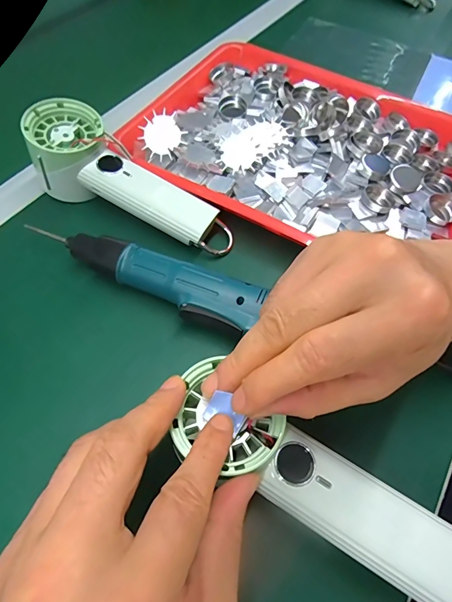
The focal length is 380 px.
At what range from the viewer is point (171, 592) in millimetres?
122

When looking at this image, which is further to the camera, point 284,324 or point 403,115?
point 403,115

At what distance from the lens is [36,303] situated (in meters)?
0.30

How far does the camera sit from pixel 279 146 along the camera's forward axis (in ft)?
1.19

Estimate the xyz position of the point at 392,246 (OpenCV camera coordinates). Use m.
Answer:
(0.071, -0.023, 0.162)

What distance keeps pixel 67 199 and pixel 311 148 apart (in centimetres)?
23.8

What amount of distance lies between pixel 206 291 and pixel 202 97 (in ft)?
0.90

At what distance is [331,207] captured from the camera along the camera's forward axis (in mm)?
339

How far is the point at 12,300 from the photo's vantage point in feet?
0.99

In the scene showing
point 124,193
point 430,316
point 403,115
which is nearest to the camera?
point 430,316

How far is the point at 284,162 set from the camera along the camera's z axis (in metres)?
0.37

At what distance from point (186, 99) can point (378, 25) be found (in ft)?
1.39

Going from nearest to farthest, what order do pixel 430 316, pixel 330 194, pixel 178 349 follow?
1. pixel 430 316
2. pixel 178 349
3. pixel 330 194

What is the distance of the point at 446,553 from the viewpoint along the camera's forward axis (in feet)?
0.61

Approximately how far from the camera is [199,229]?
1.015 ft

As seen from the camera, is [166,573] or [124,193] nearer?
[166,573]

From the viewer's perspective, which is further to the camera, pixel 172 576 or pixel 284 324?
pixel 284 324

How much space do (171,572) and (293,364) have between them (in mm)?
88

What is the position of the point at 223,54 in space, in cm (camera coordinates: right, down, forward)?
(-0.3, -29.3, 45.0)

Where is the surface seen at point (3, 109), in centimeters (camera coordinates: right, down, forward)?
(-122.0, -105.5, 208.1)

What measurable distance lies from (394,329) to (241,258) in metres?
0.19

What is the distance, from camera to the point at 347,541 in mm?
192

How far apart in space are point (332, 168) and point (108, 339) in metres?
0.26
